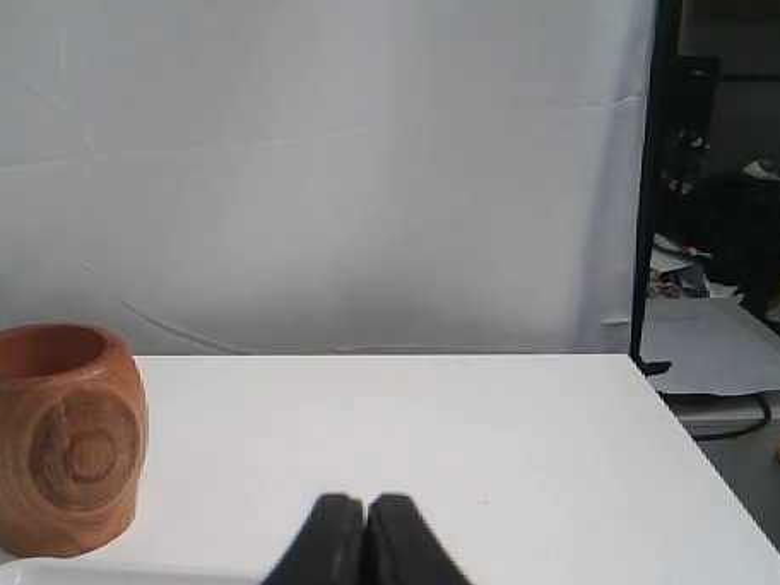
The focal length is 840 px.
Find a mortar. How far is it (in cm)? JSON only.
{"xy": [48, 435], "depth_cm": 43.0}
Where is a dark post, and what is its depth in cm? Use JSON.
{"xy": [650, 177], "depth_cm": 78.0}
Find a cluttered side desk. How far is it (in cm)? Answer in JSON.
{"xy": [765, 353], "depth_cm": 113.7}
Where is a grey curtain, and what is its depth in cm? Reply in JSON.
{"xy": [288, 158], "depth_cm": 75.5}
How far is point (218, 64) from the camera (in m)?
0.724
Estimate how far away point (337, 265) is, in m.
0.794
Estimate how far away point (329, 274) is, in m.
0.798
